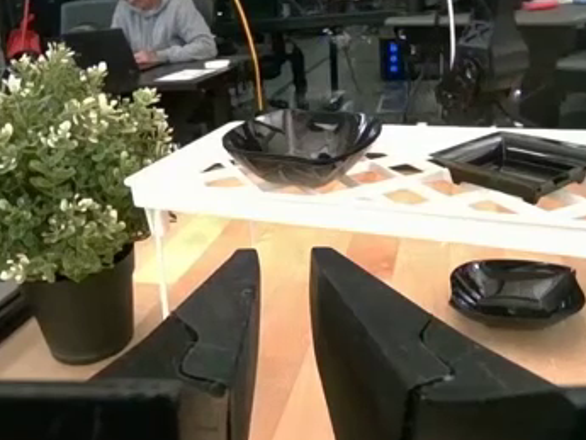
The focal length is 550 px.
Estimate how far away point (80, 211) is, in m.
0.31
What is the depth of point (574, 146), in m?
0.28
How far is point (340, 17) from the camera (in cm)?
333.2
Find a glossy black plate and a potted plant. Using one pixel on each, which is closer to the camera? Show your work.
Glossy black plate: at (508, 293), depth ≈ 39.0 cm
Potted plant: at (21, 213), depth ≈ 31.1 cm
Depths: 31.1 < 39.0
Closer: potted plant
